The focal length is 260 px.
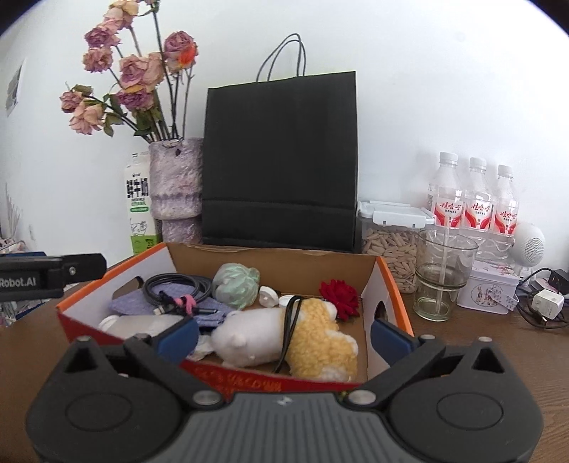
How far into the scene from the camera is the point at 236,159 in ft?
1.289

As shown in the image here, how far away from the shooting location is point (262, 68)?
421 mm

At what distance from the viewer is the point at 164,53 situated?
0.938 ft

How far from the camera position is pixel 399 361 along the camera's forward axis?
7.1 cm

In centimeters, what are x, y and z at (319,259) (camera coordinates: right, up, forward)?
(4.3, -0.2, 34.6)

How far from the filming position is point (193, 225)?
47.7cm

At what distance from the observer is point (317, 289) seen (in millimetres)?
356

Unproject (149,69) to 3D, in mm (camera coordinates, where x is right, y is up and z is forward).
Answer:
(-213, 292, 295)

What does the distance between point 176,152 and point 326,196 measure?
26.5 centimetres

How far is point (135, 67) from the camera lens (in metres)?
0.276

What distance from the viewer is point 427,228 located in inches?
13.16

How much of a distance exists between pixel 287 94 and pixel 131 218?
412mm

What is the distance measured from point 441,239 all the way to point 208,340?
12.81 inches

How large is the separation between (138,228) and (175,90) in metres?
0.301

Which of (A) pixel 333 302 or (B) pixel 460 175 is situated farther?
(B) pixel 460 175

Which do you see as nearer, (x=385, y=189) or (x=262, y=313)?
(x=262, y=313)

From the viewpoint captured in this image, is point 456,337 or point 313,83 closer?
point 456,337
